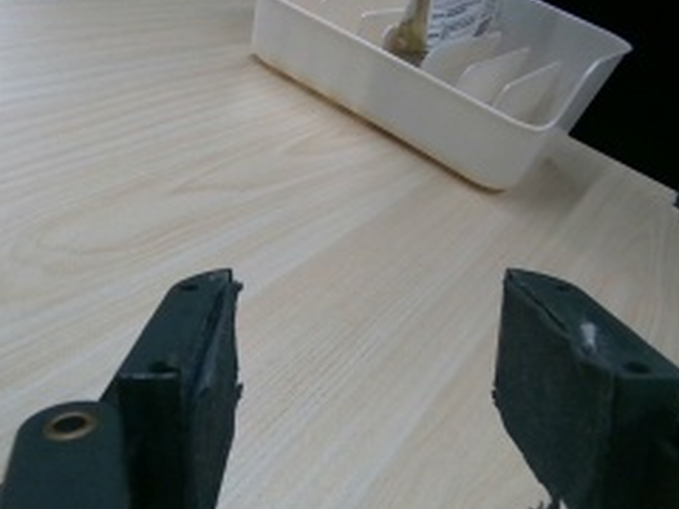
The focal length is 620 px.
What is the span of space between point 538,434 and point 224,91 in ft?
1.142

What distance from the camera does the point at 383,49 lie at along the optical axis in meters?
0.401

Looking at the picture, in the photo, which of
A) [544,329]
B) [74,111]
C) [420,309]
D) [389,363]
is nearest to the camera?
[544,329]

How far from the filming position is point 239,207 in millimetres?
296

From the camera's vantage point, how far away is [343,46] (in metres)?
0.393

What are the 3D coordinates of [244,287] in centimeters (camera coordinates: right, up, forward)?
(-3.9, -1.3, 25.2)

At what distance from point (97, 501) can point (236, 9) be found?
54.5 cm

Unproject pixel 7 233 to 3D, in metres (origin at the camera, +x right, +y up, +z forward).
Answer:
(-0.128, 0.008, 0.232)

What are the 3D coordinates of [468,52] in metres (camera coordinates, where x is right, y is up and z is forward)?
(0.089, 0.141, 0.435)

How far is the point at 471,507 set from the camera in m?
0.199

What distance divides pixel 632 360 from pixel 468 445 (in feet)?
0.513

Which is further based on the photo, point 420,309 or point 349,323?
point 420,309

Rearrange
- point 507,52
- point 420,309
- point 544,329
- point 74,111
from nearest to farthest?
point 544,329, point 420,309, point 74,111, point 507,52

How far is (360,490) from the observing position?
0.627 feet

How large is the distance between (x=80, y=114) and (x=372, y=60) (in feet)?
0.578

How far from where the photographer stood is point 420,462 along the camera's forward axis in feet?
0.681

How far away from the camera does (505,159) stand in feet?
1.217

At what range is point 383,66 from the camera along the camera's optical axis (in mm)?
384

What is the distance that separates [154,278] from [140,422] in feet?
0.578

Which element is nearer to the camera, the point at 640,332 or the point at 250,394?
the point at 250,394

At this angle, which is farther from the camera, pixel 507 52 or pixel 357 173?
pixel 507 52

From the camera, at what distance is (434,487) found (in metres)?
0.201

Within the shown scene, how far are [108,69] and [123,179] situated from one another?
12.1 centimetres
